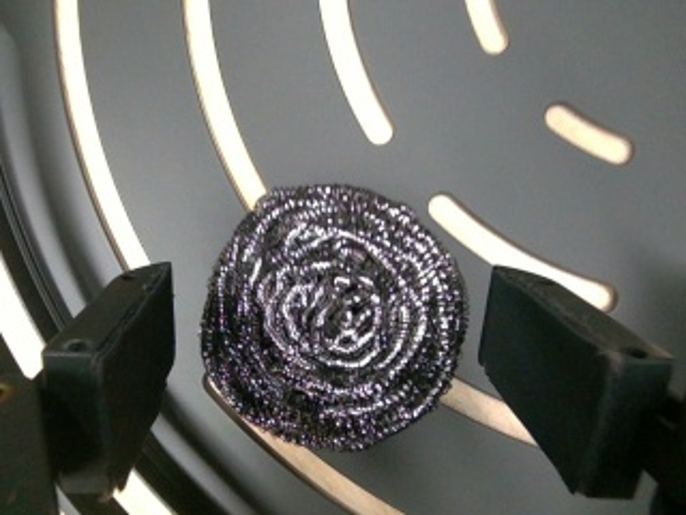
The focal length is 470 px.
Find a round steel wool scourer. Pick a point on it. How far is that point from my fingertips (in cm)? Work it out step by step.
Where the fingertips would meet: at (319, 284), depth ≈ 11.2 cm
Round steel wool scourer: at (333, 327), depth ≈ 9.6 cm
Ahead = object depth - fingertip depth = 9.6 - 11.2 = -1.6 cm
Right of the fingertips ≈ 0.2 cm
Down from the fingertips ≈ 0.8 cm
Total distance = √(ahead² + right² + down²) = √((-1.6)² + 0.2² + 0.8²) = 1.8 cm
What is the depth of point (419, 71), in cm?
13.4
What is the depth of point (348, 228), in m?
0.10
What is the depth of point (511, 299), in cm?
9.0
